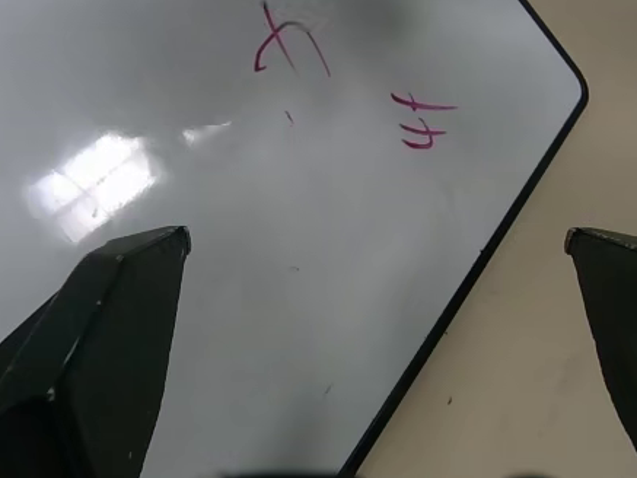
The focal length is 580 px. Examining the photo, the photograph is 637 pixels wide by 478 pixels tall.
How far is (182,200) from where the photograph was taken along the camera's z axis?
14.1 cm

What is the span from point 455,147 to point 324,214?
5.9cm

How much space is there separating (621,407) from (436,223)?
103mm

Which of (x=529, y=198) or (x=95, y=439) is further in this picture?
(x=529, y=198)

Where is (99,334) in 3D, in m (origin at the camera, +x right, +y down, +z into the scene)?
(-0.026, 0.011, 0.069)

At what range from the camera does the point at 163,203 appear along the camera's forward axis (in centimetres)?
13.8

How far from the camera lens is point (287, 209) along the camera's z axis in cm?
15.5

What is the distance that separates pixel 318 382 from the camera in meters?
0.15

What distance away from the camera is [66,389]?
0.06 m

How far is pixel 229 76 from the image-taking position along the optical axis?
6.07 inches

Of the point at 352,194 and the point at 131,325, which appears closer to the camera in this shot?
the point at 131,325

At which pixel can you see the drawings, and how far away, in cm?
(292,42), 16.5 cm

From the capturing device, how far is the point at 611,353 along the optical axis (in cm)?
8.6

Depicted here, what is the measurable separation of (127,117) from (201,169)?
2.2cm

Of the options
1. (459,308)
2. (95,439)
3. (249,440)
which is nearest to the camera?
(95,439)

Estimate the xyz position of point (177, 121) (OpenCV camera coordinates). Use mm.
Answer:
(-36, -30, 146)

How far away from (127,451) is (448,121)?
0.15 metres

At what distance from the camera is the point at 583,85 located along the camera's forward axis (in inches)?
9.33
